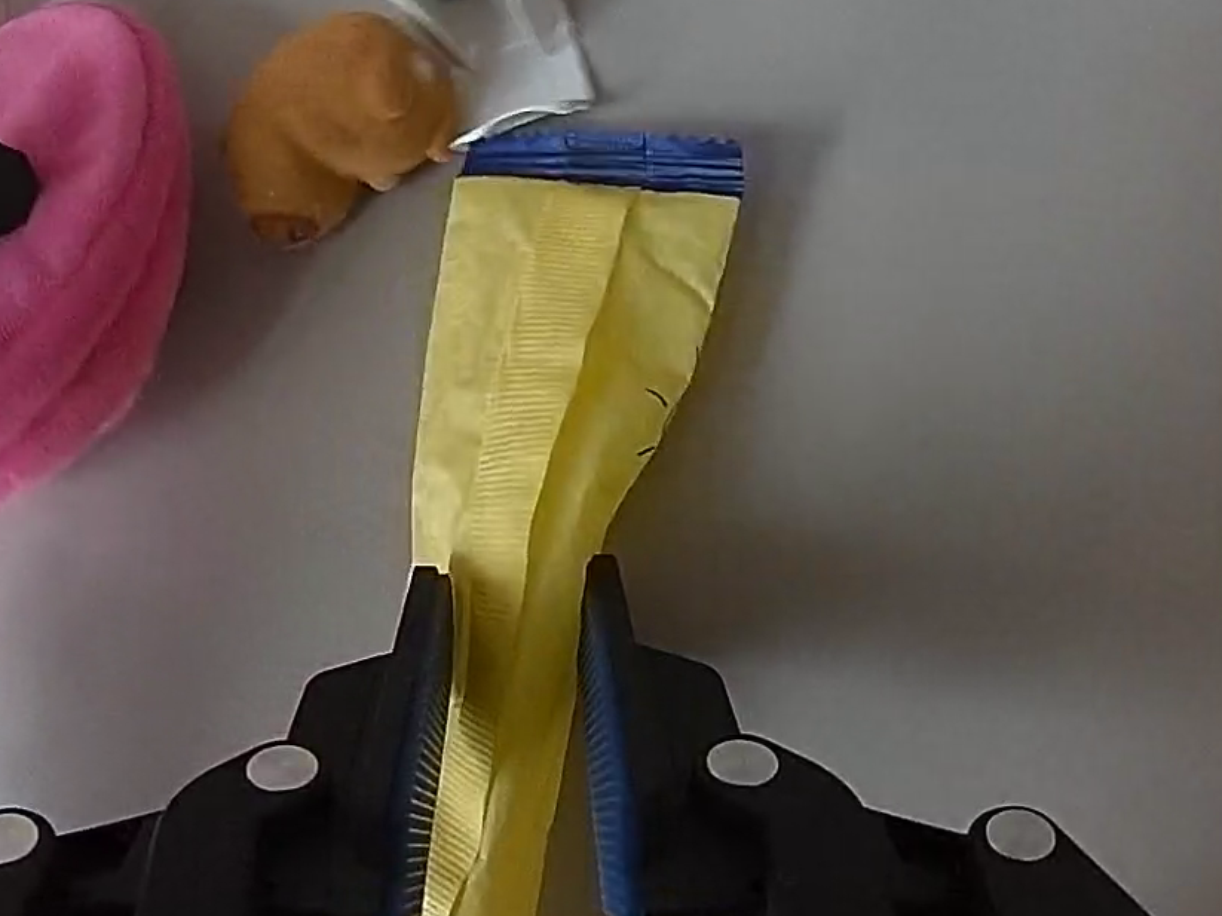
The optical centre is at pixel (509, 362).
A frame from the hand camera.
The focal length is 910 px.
Could you estimate the x, y, z coordinates of the orange plush animal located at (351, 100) relative to the camera? I'd like them in metres, and the axes are x right, y down, z forward.
Answer: [-0.028, -0.045, 0.150]
